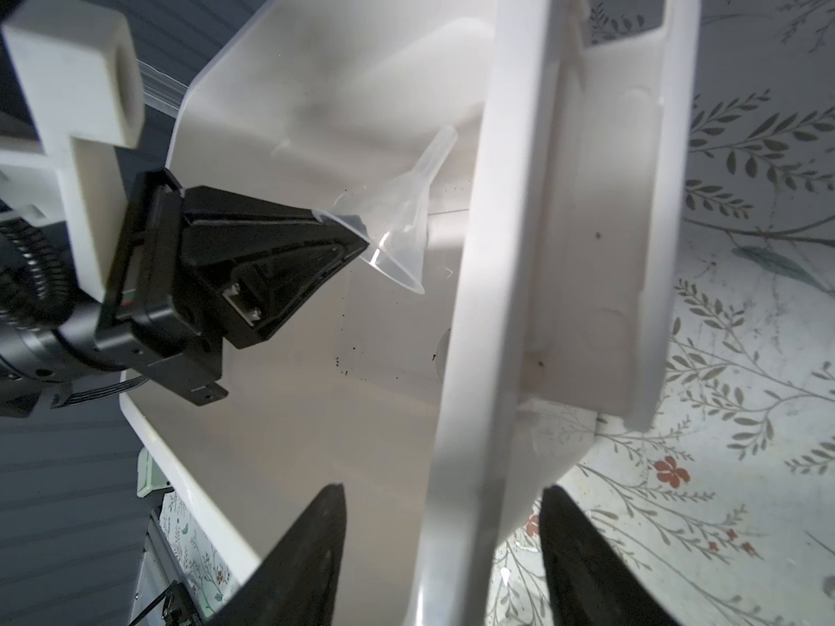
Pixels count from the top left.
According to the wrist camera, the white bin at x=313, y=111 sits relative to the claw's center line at 9 cm up.
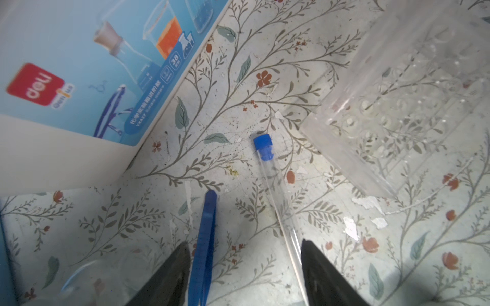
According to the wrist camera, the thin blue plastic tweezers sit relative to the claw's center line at 5 cm down.
